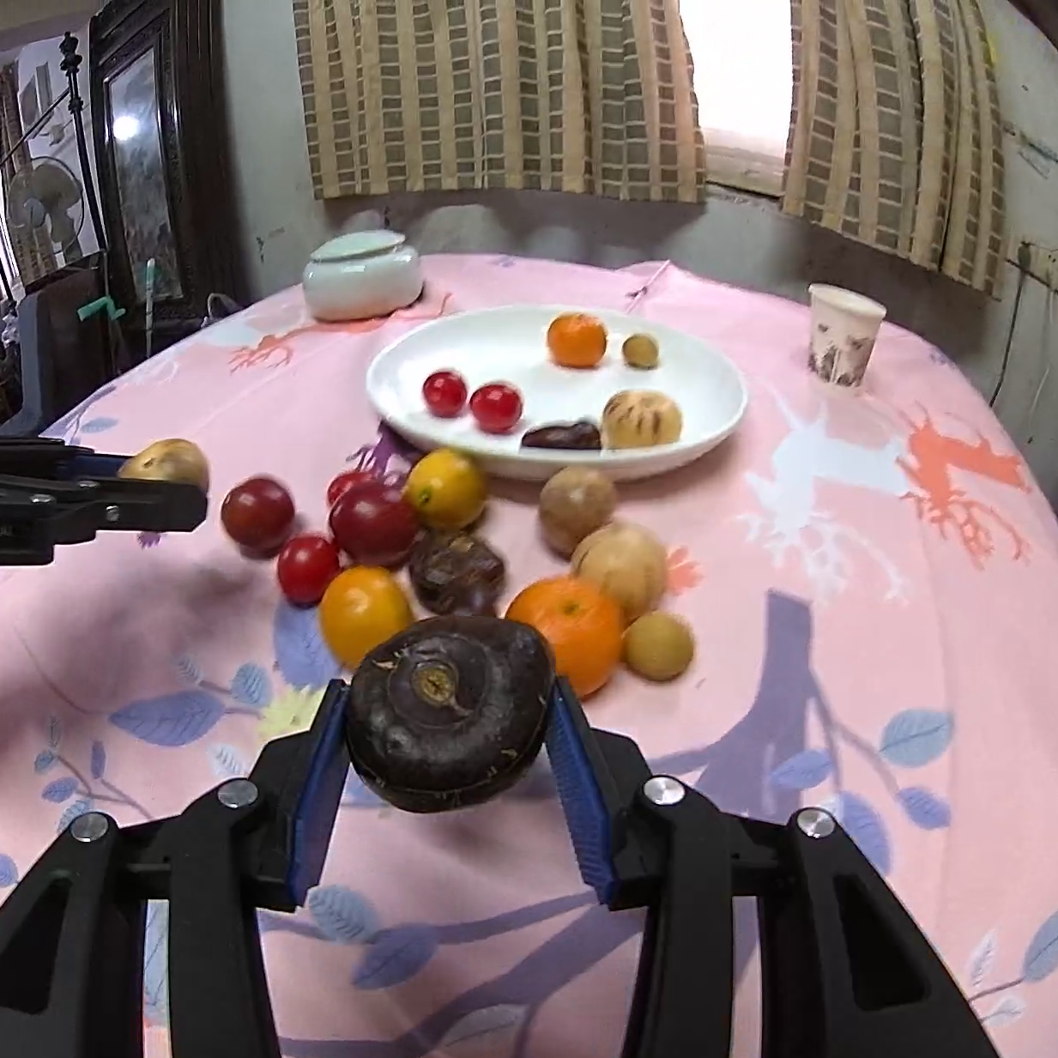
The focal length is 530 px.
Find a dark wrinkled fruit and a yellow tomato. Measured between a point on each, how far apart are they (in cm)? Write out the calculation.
Dark wrinkled fruit: at (448, 701), depth ≈ 10.5 cm
Yellow tomato: at (366, 607), depth ≈ 19.1 cm
Difference in the image plane ≈ 3.3 cm
Depth difference = 19.1 - 10.5 = 8.6 cm
Total distance = √(difference in the image plane² + depth difference²) = √(3.3² + 8.6²) = 9.2 cm
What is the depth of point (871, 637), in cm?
18.2
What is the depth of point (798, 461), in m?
0.280
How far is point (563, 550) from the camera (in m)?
0.239
